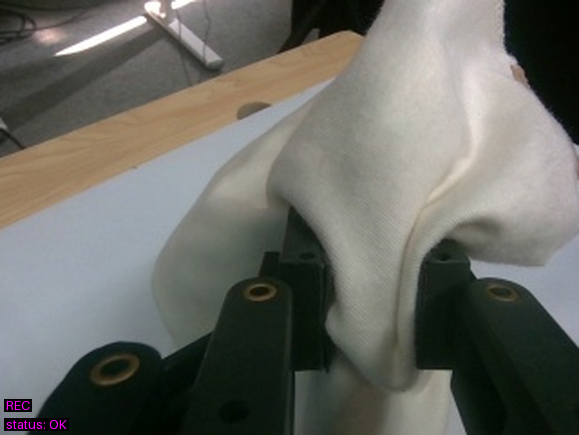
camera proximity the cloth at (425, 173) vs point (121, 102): The cloth at (425, 173)
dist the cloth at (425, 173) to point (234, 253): 84 millimeters
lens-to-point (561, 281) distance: 315 millimeters
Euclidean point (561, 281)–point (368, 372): 315 millimeters
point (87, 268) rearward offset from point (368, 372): 202 millimeters
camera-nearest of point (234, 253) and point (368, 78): Point (368, 78)
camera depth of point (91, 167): 372 millimeters
